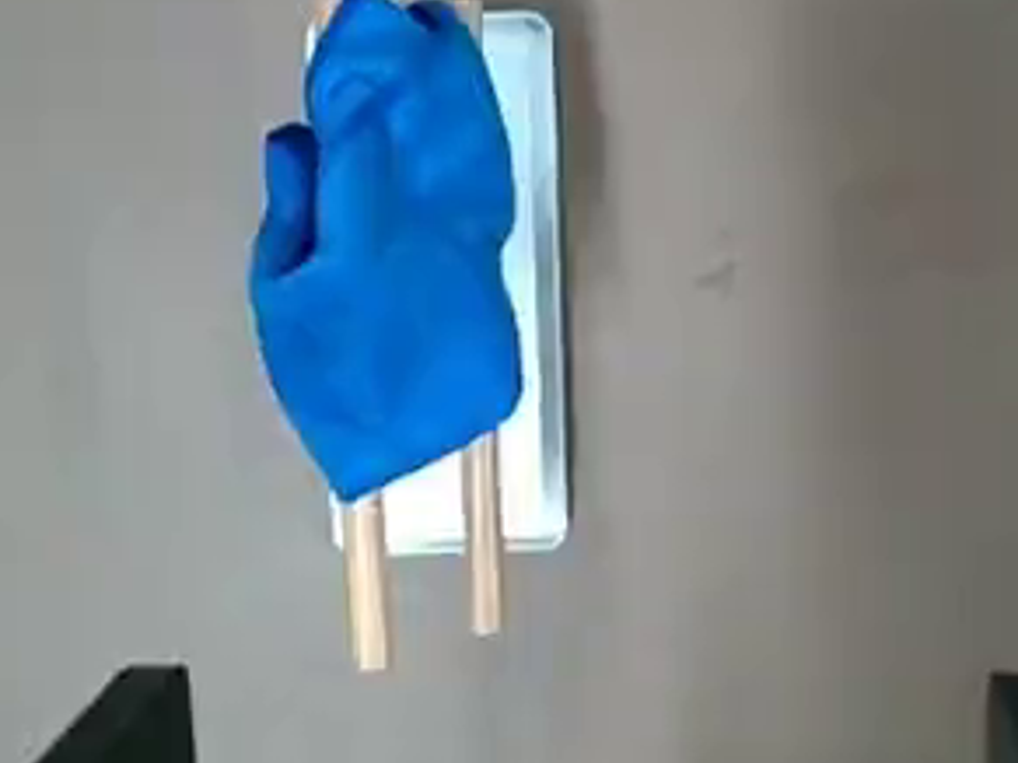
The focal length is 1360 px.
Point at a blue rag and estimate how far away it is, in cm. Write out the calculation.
Pixel: (379, 302)
Opposite edges: (258, 245), (507, 235)
Apparent span = √((507 − 258)² + (245 − 235)²) = 249 px
True span ≈ 8.1 cm
Distance from the camera = focal length × true span / apparent span = 1360 × 8.1 / 249 = 44.2 cm
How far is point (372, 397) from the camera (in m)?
0.440
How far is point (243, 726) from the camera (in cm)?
63.0
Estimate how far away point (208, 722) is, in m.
0.630
